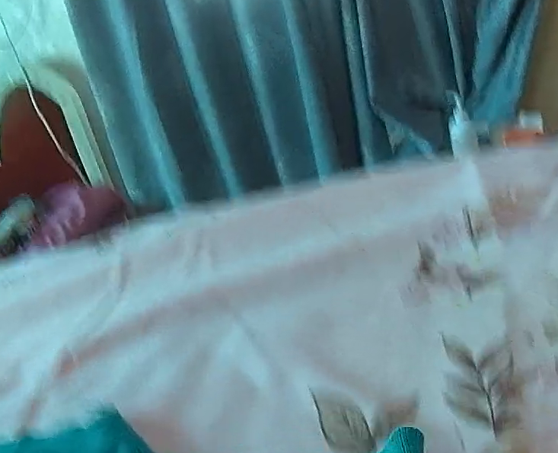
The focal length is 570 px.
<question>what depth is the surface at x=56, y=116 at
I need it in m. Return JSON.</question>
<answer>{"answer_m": 1.63}</answer>
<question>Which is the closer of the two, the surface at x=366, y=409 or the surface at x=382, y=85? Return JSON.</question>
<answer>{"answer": "surface at x=366, y=409"}</answer>
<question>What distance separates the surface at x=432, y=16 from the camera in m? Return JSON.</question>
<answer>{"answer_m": 1.26}</answer>
